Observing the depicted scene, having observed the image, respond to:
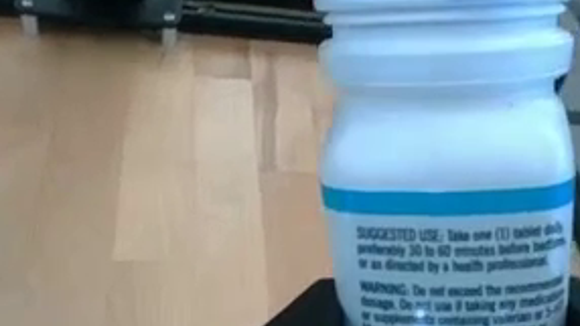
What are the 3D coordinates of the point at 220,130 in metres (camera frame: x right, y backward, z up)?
(-0.051, -0.521, 0.025)

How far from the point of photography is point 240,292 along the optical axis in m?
0.417

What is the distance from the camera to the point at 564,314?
8.8 centimetres

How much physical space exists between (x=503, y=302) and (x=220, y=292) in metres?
0.345

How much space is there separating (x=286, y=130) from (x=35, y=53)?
0.673 ft

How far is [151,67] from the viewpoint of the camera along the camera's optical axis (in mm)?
564

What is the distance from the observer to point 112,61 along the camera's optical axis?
0.562 metres

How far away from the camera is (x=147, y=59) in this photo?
0.569m

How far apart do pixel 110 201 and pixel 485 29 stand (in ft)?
1.325

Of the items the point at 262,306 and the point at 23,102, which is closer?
the point at 262,306

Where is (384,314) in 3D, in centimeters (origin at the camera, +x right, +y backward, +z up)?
(1.3, -8.9, -2.1)

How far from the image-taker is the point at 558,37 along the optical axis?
0.272ft

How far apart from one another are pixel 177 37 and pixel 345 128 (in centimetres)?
52.9

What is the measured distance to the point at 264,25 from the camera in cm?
60.8

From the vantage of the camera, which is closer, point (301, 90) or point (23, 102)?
point (23, 102)

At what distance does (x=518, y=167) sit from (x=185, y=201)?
1.309ft

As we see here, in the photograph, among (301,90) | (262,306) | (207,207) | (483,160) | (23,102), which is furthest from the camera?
(301,90)

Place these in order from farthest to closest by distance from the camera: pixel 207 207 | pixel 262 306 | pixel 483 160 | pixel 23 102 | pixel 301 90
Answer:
pixel 301 90
pixel 23 102
pixel 207 207
pixel 262 306
pixel 483 160

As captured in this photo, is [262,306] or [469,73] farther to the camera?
[262,306]

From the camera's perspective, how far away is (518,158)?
3.16 inches

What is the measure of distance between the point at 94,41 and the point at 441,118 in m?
0.531

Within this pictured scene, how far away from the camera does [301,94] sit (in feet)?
1.860

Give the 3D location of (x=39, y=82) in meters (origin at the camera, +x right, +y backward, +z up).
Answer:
(-0.185, -0.532, 0.060)
